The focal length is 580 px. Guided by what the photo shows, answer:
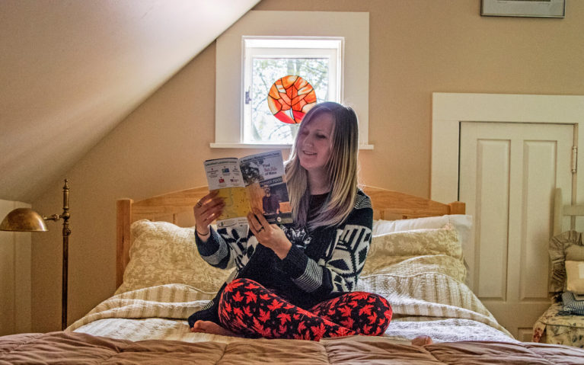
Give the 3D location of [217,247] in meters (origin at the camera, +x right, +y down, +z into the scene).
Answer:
(-0.23, 0.20, 1.80)

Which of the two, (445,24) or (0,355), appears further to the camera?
(445,24)

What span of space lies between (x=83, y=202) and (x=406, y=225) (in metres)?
1.52

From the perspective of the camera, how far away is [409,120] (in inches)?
112

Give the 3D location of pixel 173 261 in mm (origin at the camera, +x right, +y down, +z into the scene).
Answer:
(-466, 313, 2297)

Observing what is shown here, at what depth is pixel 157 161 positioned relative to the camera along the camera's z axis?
9.18 feet

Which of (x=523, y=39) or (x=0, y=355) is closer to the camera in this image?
(x=0, y=355)

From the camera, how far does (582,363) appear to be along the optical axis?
1167 mm

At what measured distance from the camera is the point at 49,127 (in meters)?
2.16

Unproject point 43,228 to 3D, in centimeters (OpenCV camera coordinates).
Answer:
(-92, 17, 214)

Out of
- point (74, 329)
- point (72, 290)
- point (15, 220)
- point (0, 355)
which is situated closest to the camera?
point (0, 355)

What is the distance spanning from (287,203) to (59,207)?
1.62 metres

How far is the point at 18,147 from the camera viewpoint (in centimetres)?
211

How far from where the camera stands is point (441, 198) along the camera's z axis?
2.81 metres

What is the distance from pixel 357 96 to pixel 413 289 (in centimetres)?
110

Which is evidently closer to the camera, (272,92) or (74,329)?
(74,329)

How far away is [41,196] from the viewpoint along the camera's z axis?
110 inches

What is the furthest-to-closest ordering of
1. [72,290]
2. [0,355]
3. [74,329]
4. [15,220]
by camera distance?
[72,290] → [15,220] → [74,329] → [0,355]

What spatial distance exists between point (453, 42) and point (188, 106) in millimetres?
1337

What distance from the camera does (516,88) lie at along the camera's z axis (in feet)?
9.40

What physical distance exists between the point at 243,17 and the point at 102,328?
1.69m

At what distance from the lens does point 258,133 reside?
2.94 meters

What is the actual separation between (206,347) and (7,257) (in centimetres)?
163
